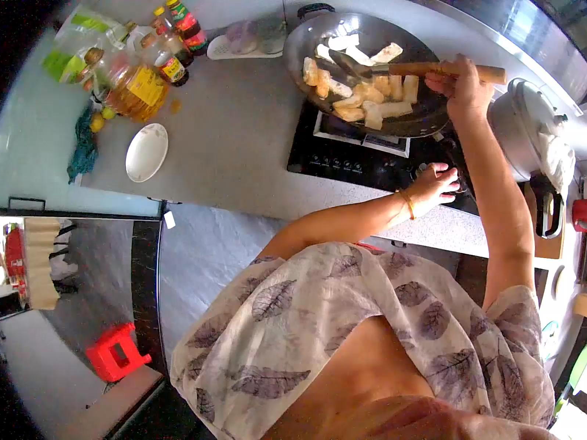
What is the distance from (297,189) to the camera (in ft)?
1.71

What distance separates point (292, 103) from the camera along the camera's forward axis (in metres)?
0.54

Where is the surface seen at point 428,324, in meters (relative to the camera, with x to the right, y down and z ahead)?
(0.128, 0.100, 0.173)

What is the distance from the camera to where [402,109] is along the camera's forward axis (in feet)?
1.42

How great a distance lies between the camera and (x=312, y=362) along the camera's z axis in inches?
5.81

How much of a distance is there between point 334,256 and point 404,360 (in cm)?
14.6

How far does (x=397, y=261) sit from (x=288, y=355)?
0.624ft

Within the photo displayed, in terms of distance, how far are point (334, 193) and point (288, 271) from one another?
0.31 m

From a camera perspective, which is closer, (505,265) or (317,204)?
(505,265)

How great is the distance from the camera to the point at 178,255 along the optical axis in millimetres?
1378

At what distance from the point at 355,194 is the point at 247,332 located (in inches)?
16.11

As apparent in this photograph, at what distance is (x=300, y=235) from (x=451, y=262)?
136.4 cm

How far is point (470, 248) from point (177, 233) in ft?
5.14

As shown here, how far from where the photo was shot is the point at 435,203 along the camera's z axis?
36.4cm

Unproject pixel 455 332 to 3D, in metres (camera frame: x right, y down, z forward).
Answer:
(0.145, 0.103, 0.149)

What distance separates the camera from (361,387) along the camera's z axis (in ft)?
0.41

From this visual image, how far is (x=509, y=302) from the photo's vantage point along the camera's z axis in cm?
15.4

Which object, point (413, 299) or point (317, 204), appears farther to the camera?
point (317, 204)

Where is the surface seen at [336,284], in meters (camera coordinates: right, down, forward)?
(0.042, 0.064, 0.218)

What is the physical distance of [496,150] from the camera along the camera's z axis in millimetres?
189
